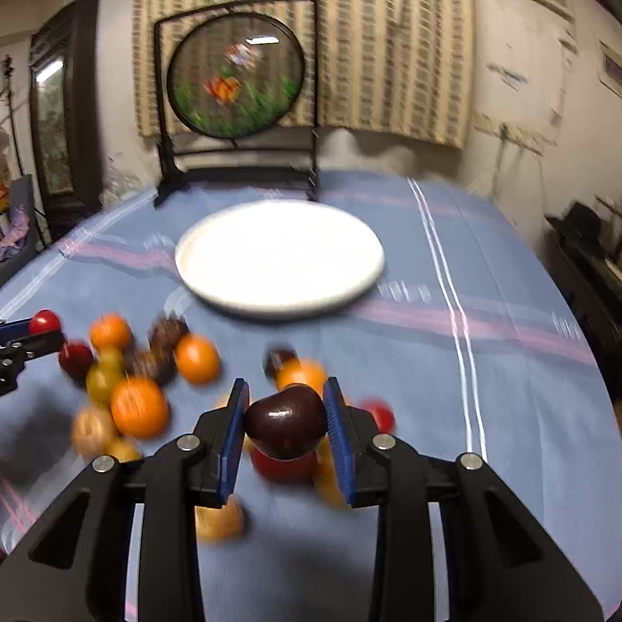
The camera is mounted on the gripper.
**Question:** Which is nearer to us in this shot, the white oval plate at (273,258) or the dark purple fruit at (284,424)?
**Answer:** The dark purple fruit.

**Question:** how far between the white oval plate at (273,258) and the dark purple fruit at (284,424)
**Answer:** ~12.1 in.

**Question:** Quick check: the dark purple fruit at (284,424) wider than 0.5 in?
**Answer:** Yes.

